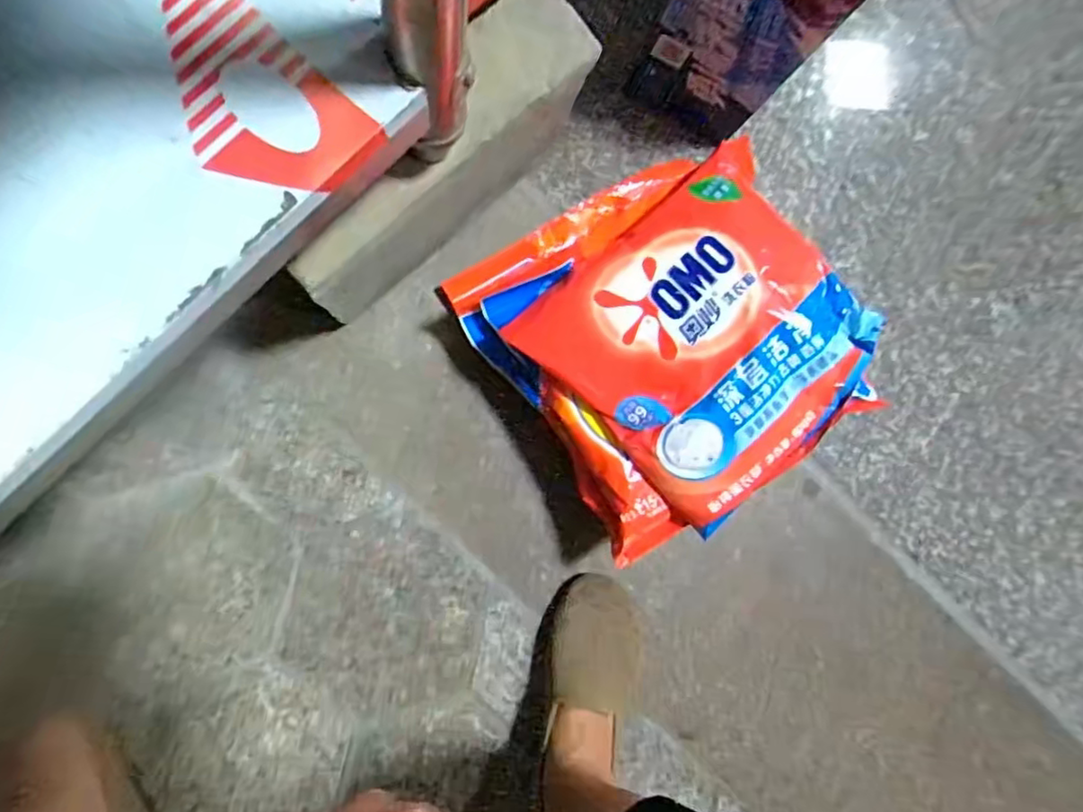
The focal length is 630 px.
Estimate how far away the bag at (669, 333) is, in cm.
50.0
